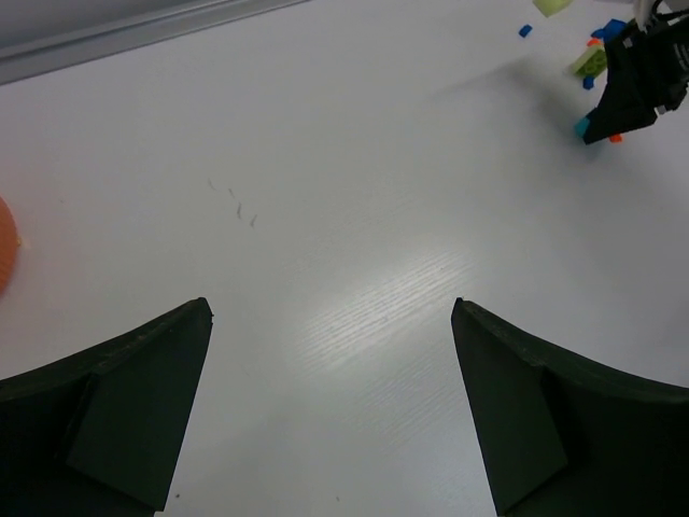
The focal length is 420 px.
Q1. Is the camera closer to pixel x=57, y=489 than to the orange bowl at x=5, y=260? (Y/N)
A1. Y

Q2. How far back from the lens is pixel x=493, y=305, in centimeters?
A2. 43.6 cm

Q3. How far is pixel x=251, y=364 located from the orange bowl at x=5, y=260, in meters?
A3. 0.212 m

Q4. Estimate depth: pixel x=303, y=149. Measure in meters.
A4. 0.449 m

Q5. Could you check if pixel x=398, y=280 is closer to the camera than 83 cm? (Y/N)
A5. Y

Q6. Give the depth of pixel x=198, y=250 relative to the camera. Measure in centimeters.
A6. 39.3 cm

